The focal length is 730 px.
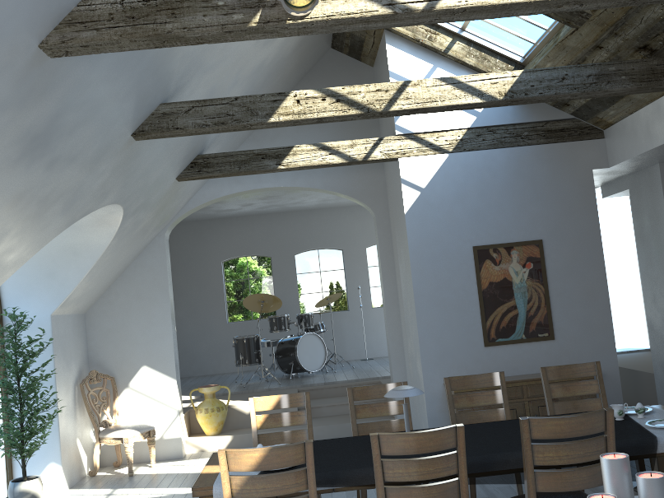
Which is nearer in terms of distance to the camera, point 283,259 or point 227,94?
point 227,94

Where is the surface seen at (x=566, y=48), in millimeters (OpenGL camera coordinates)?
(2066, 1770, -6450)

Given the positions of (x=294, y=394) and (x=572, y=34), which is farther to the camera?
(x=572, y=34)

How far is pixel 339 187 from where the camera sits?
29.3ft

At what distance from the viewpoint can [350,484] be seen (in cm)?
396

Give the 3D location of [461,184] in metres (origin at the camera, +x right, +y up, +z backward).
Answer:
(1.36, 0.68, -7.69)

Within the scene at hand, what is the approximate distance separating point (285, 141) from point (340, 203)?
4.77 meters

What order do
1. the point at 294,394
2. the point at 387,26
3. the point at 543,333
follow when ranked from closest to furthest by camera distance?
the point at 387,26 < the point at 294,394 < the point at 543,333

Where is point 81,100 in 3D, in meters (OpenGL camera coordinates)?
(-1.56, 0.92, -4.49)

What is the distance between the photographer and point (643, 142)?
275 inches

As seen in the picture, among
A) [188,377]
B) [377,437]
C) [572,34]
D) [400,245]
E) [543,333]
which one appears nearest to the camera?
[377,437]

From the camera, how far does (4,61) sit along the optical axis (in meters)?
3.52

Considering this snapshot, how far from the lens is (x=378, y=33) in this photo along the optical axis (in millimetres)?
7963

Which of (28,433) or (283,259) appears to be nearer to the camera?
(28,433)

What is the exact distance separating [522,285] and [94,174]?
444 centimetres

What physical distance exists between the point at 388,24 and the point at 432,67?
4.05m

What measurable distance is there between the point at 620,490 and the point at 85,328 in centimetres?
750

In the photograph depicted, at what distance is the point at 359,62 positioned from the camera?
905cm

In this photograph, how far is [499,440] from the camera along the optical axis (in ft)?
14.3

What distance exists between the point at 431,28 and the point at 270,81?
1.80 m

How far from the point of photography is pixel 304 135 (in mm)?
8956

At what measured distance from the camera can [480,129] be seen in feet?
25.5

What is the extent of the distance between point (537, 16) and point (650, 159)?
1.94 m
